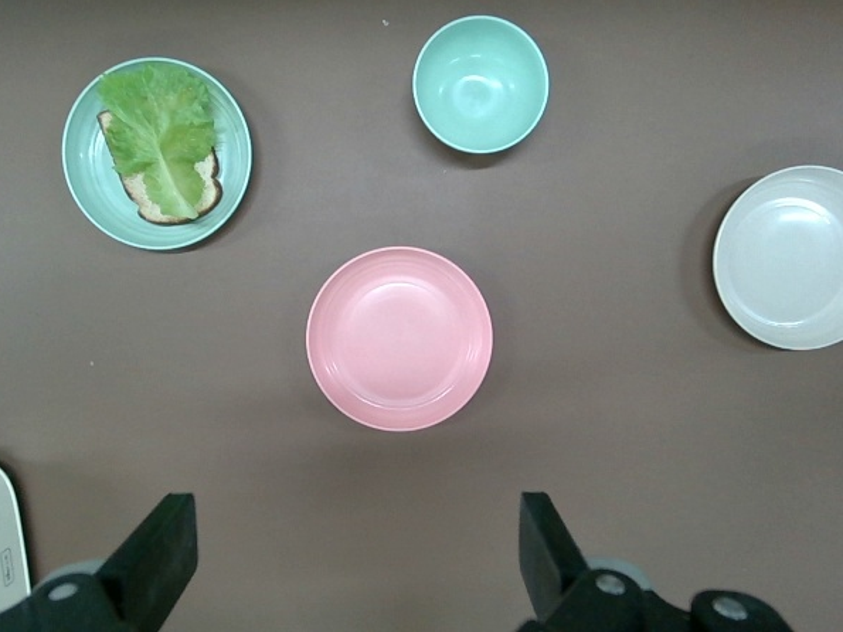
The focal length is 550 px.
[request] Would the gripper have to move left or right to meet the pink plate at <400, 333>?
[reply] Right.
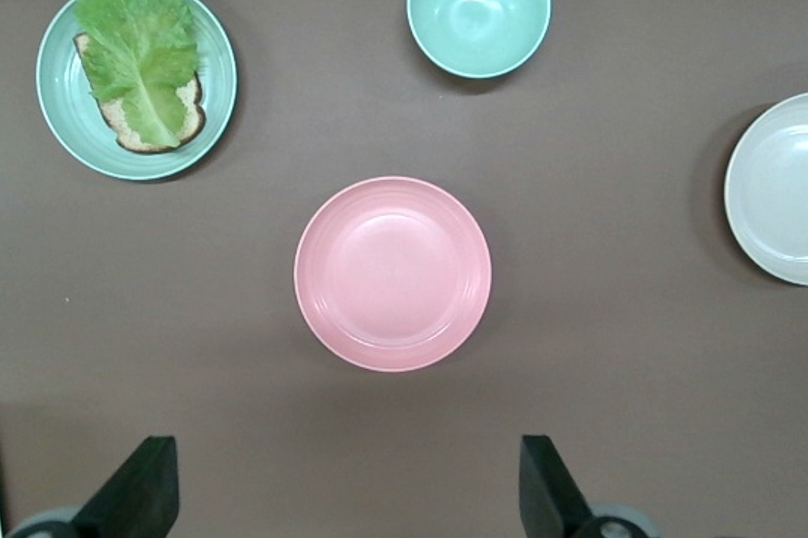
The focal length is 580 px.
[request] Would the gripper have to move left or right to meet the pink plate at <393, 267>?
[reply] Right.
